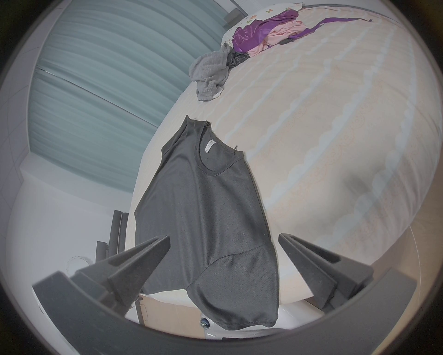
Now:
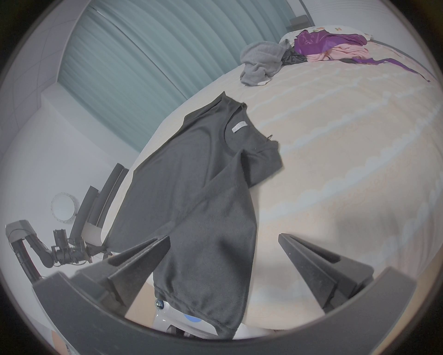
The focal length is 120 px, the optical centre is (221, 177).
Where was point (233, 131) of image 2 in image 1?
[206, 151]
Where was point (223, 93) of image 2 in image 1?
[187, 117]
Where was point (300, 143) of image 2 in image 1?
[261, 145]
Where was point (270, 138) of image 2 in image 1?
[236, 148]
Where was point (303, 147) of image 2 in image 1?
[264, 147]
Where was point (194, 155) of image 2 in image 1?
[182, 183]
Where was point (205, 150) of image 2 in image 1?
[189, 176]
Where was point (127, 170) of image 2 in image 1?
[126, 214]
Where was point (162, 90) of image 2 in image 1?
[132, 127]
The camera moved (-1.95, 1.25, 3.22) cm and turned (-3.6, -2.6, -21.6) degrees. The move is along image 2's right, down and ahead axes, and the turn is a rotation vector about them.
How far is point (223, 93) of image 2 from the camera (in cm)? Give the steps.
Match in image 1: (187, 117)
Lens distortion: too large to triangulate
Estimated depth ~ 33.5 cm
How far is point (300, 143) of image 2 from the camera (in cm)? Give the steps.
Match in image 1: (261, 145)
Lens distortion: too large to triangulate
Estimated depth ~ 13.8 cm
